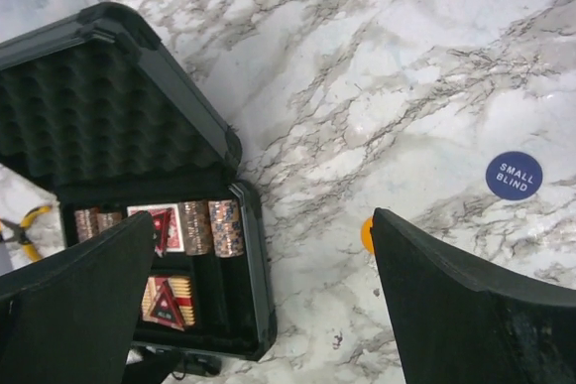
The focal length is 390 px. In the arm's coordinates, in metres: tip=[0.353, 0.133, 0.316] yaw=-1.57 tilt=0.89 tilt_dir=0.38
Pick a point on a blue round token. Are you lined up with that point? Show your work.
Blue round token: pixel (514, 174)
Where the gripper would land if lowered vertically: (389, 169)
Error right in the picture: about 0.118 m
Error up in the picture: about -0.002 m
Picture right, in the arm's axes = (cos(yaw), sin(yaw)) = (cos(-1.57), sin(-1.57)) = (0.001, -1.000)
Picture up, in the arm's axes = (-sin(yaw), cos(yaw)) = (1.000, 0.001)
Move = error right * picture right + error up * picture up = 0.118 * (0.001, -1.000) + (-0.002) * (1.000, 0.001) = (-0.002, -0.118) m
Target = tip + move = (0.353, 0.133) + (-0.002, -0.118) = (0.351, 0.015) m
Length of the move = sqrt((-0.002)^2 + (-0.118)^2) = 0.118 m
Lined up (within 0.02 m)? 0.118 >= 0.02, so no
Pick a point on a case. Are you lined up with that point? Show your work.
Case: pixel (81, 102)
Where the gripper would land if lowered vertically: (389, 169)
Error right in the picture: about -0.283 m
Error up in the picture: about 0.076 m
Picture right, in the arm's axes = (cos(yaw), sin(yaw)) = (cos(-1.57), sin(-1.57)) = (0.001, -1.000)
Picture up, in the arm's axes = (-sin(yaw), cos(yaw)) = (1.000, 0.001)
Move = error right * picture right + error up * picture up = -0.283 * (0.001, -1.000) + 0.076 * (1.000, 0.001) = (0.076, 0.283) m
Target = tip + move = (0.353, 0.133) + (0.076, 0.283) = (0.429, 0.416) m
Length of the move = sqrt(0.076^2 + 0.283^2) = 0.293 m
Lined up (within 0.02 m)? 0.293 >= 0.02, so no
